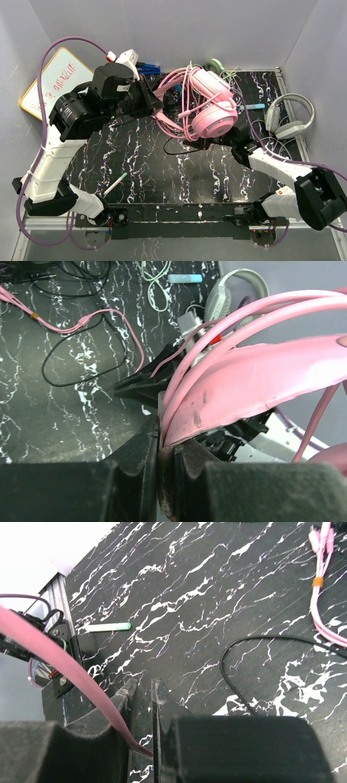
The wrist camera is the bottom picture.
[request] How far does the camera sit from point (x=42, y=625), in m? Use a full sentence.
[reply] Relative to the camera, point (x=42, y=625) sits at a depth of 0.435 m.
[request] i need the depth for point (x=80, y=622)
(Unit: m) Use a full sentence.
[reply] Along the camera's viewing axis, point (x=80, y=622) is 0.524 m out.
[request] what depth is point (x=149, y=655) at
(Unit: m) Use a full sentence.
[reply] The distance from the camera to point (x=149, y=655) is 0.379 m.
